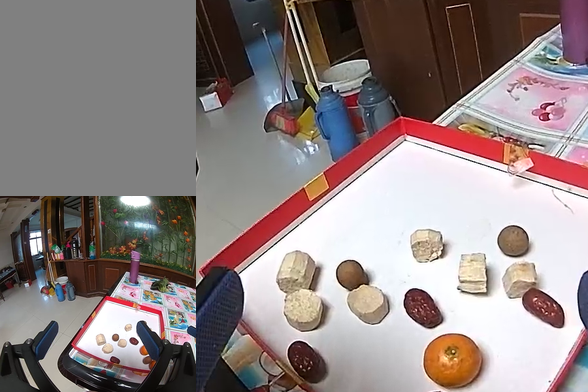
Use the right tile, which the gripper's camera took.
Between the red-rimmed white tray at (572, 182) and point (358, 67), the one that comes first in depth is the red-rimmed white tray at (572, 182).
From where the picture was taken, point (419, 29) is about 146 cm away.
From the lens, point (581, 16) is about 47 cm away.
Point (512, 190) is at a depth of 33 cm.
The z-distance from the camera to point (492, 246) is 29 cm.
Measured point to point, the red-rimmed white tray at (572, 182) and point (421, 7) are 127 cm apart.
